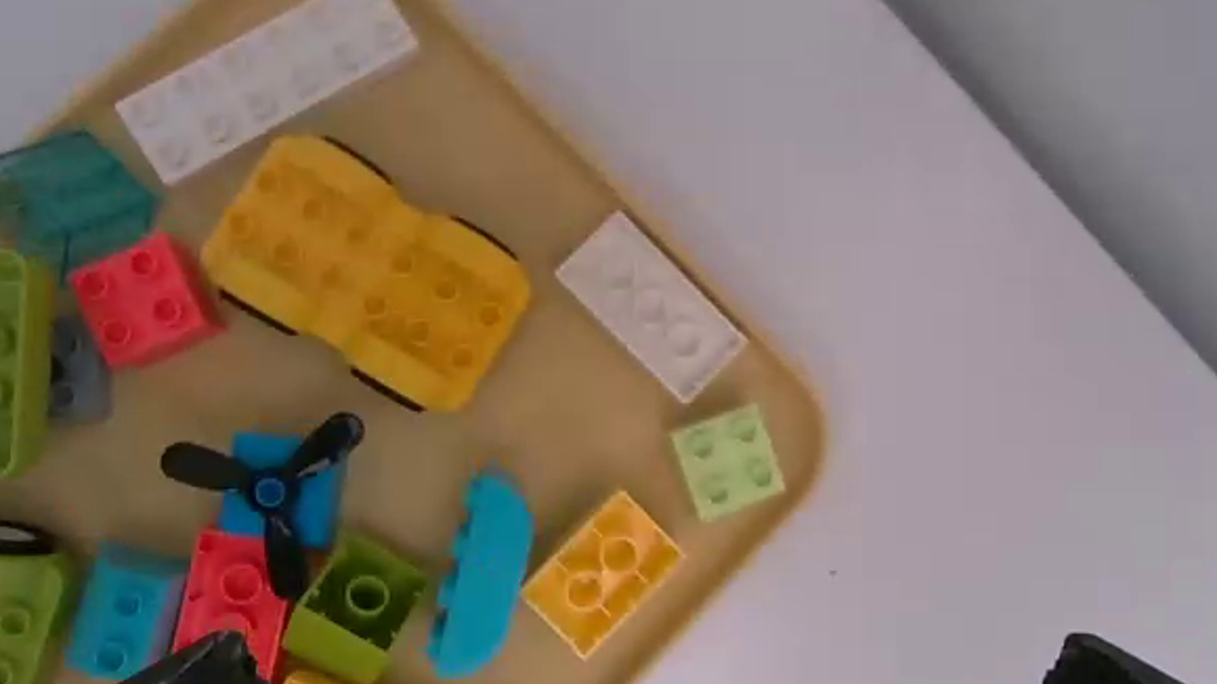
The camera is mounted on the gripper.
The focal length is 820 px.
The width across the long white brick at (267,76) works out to three centimetres.
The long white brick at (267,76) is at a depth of twenty-seven centimetres.
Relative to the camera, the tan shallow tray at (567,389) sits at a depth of twenty-nine centimetres.
